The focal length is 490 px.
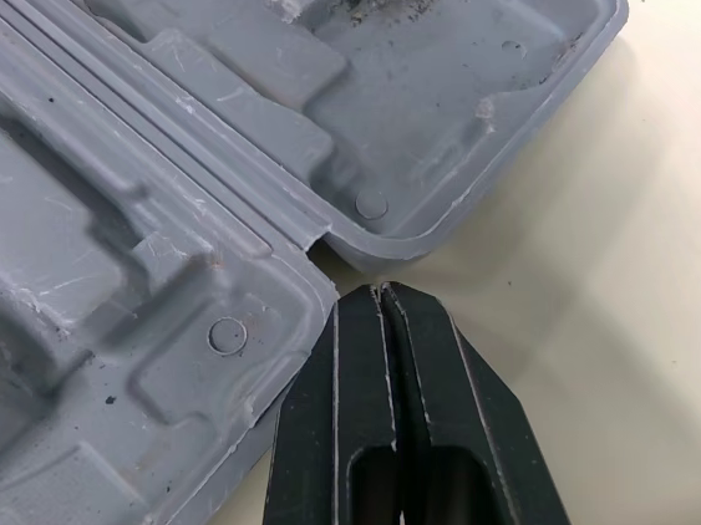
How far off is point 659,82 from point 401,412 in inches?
5.44

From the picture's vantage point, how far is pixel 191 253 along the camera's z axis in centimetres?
9.8

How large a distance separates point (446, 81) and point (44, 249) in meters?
0.10

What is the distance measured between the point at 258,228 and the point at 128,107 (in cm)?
4.1

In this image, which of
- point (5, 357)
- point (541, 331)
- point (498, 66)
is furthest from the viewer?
point (498, 66)

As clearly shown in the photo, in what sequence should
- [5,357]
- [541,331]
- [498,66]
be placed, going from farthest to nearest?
1. [498,66]
2. [541,331]
3. [5,357]

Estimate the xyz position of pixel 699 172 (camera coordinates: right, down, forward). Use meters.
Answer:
(0.096, -0.025, 0.137)

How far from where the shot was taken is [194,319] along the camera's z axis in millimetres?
99

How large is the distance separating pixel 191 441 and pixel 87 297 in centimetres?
3.3

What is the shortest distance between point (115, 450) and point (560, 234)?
0.11 m

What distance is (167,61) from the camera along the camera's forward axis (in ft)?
0.37

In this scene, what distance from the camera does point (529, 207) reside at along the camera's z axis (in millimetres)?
121

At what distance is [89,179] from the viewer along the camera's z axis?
4.05 inches

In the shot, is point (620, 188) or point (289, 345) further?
point (620, 188)

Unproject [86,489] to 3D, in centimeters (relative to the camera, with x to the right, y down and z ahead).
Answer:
(-4.8, 4.1, 8.5)

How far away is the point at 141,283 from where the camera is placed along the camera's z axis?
0.09m

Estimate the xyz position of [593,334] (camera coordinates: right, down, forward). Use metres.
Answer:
(0.056, 0.016, 0.113)

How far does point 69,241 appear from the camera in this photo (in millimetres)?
92

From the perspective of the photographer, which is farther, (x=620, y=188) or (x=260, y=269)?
(x=620, y=188)

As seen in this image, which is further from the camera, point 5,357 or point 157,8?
point 157,8

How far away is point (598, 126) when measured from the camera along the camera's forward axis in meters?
0.14

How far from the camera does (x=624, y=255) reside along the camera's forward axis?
12.2 centimetres

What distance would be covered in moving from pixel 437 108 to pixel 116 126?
7.8 cm
